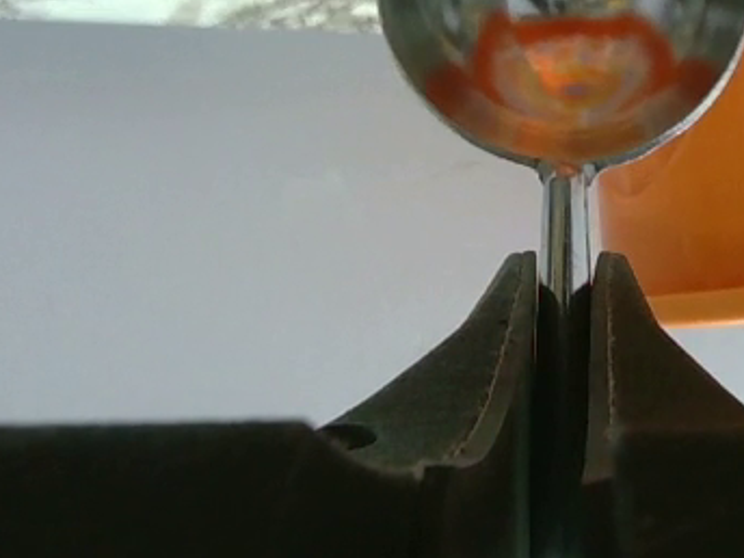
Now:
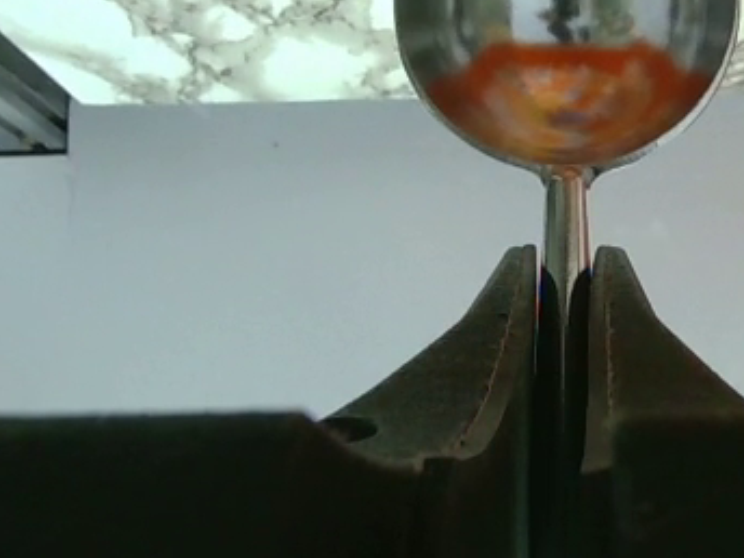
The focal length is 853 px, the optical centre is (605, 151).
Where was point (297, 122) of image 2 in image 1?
out of view
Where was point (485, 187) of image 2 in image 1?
[122, 128]
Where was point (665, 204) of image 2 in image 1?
[345, 153]
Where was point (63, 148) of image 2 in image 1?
out of view
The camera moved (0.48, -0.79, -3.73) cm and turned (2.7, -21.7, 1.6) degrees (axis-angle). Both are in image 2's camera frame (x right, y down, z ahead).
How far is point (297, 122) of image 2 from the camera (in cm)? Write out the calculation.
Match in image 1: out of view, so can't triangulate
Estimated depth ≈ 54.9 cm
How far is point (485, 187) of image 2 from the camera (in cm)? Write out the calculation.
Match in image 1: (122, 128)
Lens distortion: small
Without the rotation = (122, 128) rotated by (-2.7, 21.7, -1.6) degrees = (488, 177)
Shift in y = 177 − 187 = -10 px
Pixels from centre = 177 − 151 = 26 px
Depth = (focal length × move down − pixels from centre × move ahead) / shift = (853 × (-0.79) − 26 × (-3.73)) / (-10) = (-673.87 − (-96.98)) / (-10) = -576.89 / (-10) = 57.7 cm
